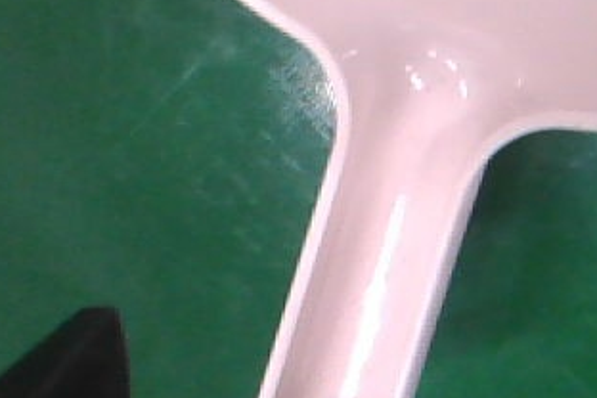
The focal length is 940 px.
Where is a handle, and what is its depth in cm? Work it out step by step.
Pixel: (412, 150)
Opposite edges: (282, 327), (420, 365)
Size in the image = √((420 − 282)² + (365 − 327)²) = 143 px
Physical size ≈ 2.9 cm
Distance from the camera = focal length × physical size ÷ size in the image = 940 × 2.9 ÷ 143 = 19.1 cm
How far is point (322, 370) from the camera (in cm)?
20.1
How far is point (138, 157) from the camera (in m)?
0.302
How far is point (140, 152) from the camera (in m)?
0.301
